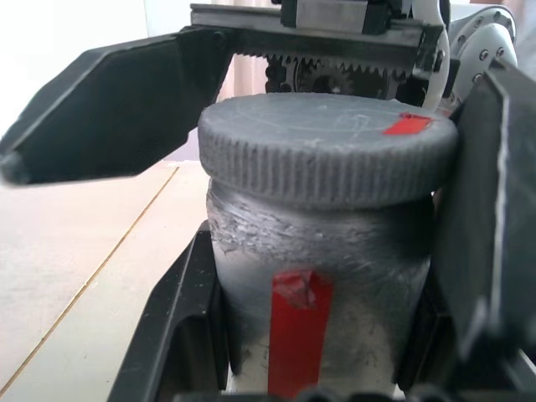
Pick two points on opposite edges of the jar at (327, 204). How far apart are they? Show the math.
Physical size ≈ 5.9 cm
Endpoints: (327, 95), (327, 386)
Size in the image = 386 - 95 = 291 px
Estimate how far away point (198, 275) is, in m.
0.06
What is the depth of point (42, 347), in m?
0.26
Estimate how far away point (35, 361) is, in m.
0.25
